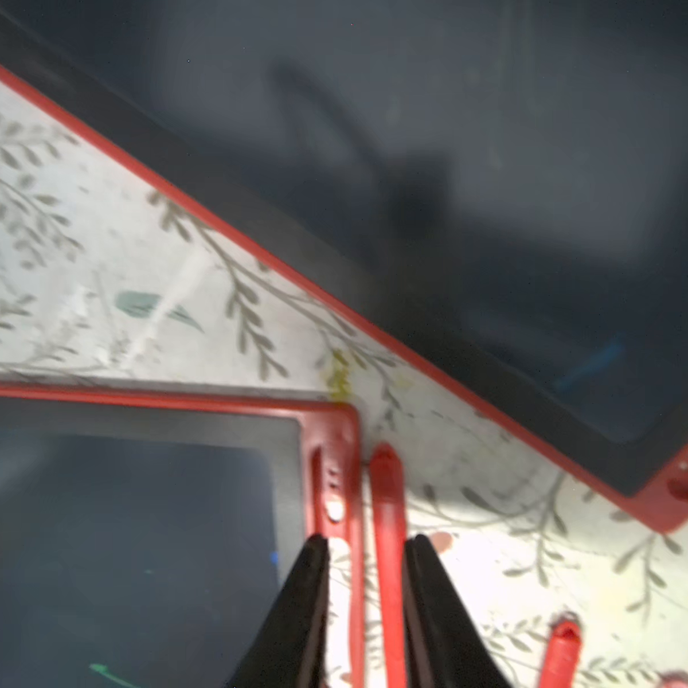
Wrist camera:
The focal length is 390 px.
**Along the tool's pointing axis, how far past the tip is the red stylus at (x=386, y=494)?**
~1.4 cm.

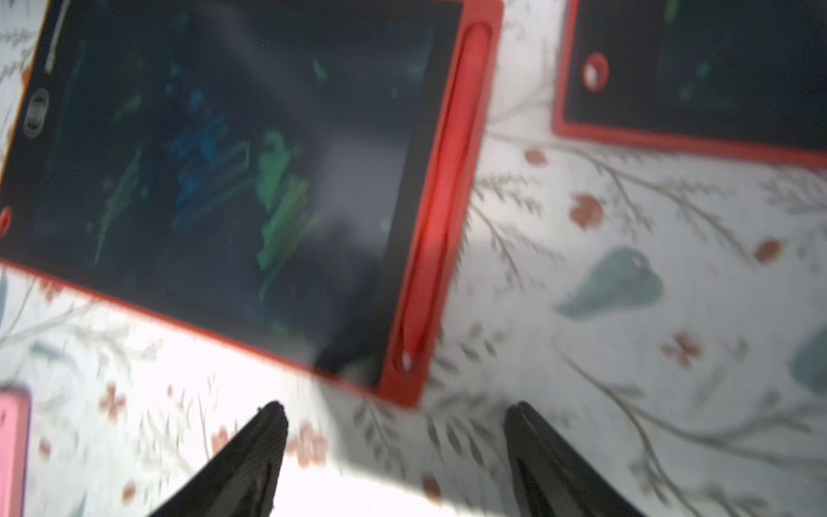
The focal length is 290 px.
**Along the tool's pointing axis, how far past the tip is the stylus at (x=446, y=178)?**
~4.0 cm.

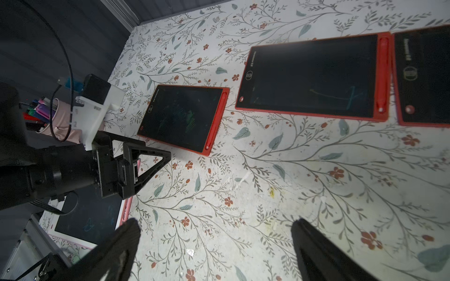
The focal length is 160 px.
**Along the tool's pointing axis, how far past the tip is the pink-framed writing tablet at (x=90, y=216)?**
~19.5 cm.

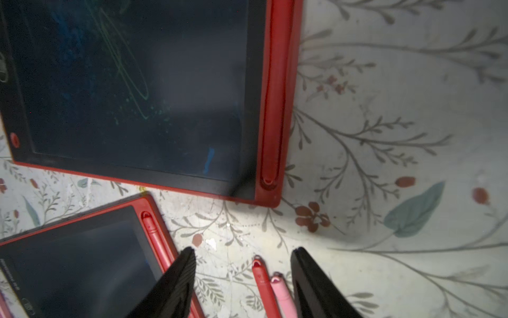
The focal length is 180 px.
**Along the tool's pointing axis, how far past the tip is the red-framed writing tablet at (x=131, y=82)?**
~5.4 cm.

